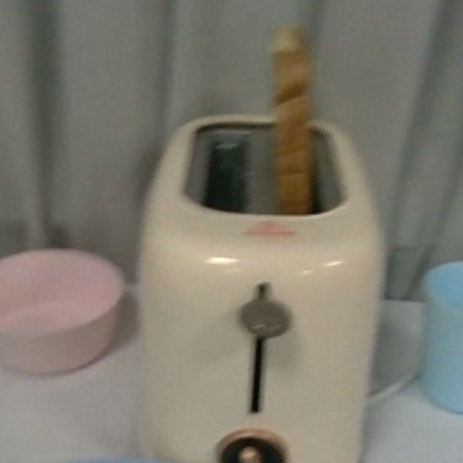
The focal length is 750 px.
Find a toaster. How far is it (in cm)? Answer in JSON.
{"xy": [260, 299], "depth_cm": 34.5}
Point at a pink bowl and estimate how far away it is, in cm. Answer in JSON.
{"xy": [40, 308], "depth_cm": 58.5}
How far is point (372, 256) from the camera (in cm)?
36.1
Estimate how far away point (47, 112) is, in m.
0.538
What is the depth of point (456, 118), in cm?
51.1
